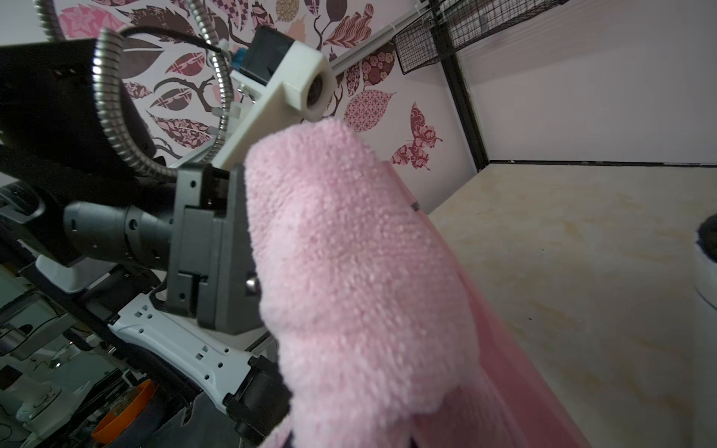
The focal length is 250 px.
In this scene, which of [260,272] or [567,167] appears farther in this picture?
[567,167]

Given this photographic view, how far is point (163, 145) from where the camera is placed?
1.710 ft

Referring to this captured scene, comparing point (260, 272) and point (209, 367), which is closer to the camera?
point (260, 272)

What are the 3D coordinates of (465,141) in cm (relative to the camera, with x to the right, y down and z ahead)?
(37.3, -22.2, 80.4)

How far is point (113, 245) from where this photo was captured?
0.151 meters

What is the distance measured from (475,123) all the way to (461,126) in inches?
1.54

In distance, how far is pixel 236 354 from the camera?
13.65 inches

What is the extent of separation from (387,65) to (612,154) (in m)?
0.540

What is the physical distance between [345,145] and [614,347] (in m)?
0.422

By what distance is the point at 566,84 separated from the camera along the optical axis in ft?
1.759

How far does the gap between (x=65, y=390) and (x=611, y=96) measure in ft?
5.445

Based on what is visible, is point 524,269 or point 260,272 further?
point 524,269

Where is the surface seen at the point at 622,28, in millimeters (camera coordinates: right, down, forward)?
(470, -299, 430)

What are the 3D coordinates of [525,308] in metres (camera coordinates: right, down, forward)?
(0.270, 0.132, 0.383)

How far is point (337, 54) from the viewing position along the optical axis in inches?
24.19

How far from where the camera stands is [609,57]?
0.461 m

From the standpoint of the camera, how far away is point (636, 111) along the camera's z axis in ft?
1.541

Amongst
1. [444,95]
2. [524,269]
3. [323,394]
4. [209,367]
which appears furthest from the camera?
[444,95]

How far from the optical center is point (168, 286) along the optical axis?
11.2 centimetres

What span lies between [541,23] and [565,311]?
52.9 centimetres

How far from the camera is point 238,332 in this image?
103mm

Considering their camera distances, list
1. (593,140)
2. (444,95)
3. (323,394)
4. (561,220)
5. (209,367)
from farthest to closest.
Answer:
1. (444,95)
2. (593,140)
3. (561,220)
4. (209,367)
5. (323,394)

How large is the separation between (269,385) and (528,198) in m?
0.617
